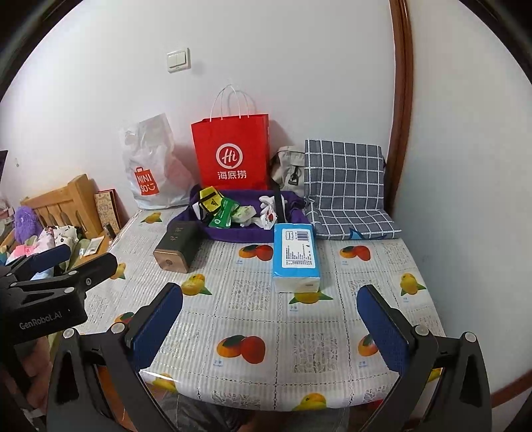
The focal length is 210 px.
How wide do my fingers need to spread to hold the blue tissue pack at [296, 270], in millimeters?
86 mm.
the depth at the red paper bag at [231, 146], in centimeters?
58.7 cm.
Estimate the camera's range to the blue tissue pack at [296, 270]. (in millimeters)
373 mm.
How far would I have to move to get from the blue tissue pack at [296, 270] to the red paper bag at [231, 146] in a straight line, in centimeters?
42.5 cm.
